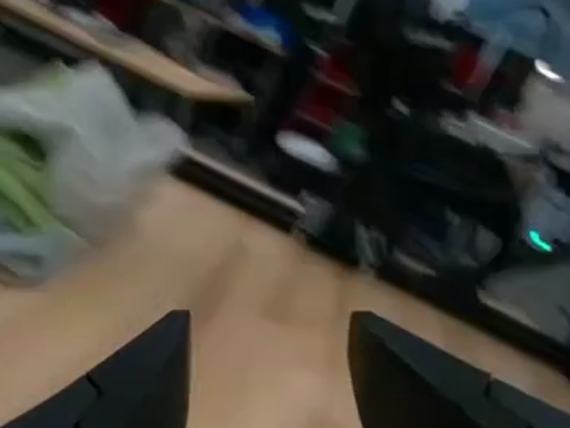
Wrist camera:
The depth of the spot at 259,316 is 51 centimetres.
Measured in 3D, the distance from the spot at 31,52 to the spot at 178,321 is 423 centimetres.
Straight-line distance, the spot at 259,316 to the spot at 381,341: 43 centimetres.
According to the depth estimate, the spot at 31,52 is 372 centimetres from the camera.
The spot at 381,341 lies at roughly 9 centimetres from the camera.
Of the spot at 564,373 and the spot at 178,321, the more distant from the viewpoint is the spot at 564,373.
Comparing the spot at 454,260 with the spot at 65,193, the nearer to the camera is the spot at 65,193.
